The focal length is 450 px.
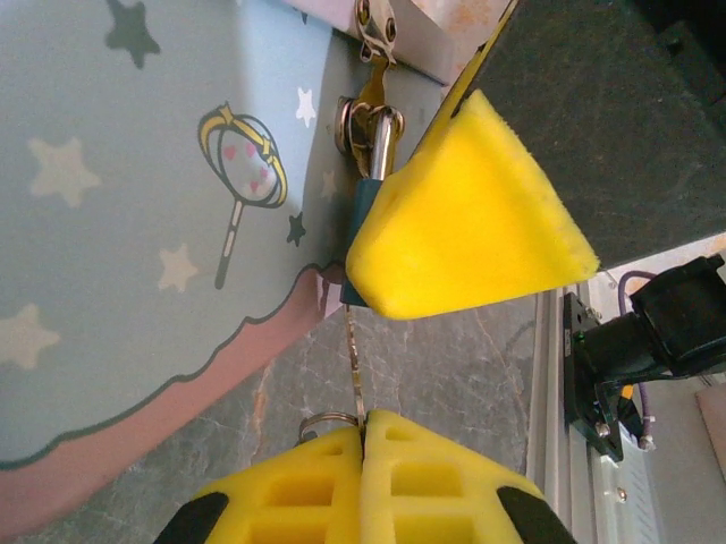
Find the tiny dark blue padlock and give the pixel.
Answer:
(357, 220)

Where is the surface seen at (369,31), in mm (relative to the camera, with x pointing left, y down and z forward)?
(-2, -51, 93)

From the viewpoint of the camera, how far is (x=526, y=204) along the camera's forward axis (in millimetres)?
71

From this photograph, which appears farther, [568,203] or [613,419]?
[613,419]

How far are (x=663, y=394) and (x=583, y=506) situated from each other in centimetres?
34.7

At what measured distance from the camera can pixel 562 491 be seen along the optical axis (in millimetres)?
317

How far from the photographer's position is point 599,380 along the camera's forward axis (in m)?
0.423

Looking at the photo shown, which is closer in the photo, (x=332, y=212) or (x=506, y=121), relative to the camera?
(x=506, y=121)

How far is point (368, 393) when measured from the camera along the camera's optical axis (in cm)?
24.1

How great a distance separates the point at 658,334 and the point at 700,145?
38.0 centimetres

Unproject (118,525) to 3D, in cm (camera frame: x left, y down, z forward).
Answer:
(7.6, 8.1, 14.1)

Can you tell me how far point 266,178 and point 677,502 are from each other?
0.546 meters

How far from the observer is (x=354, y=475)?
68 millimetres

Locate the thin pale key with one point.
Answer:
(355, 363)

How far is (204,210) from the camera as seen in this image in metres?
0.066

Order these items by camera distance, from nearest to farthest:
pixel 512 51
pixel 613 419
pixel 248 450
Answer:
pixel 512 51 → pixel 248 450 → pixel 613 419

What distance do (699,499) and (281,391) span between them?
0.521 meters

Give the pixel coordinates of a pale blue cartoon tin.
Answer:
(137, 205)

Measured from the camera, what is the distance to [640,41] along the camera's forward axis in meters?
0.071

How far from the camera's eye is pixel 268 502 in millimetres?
64
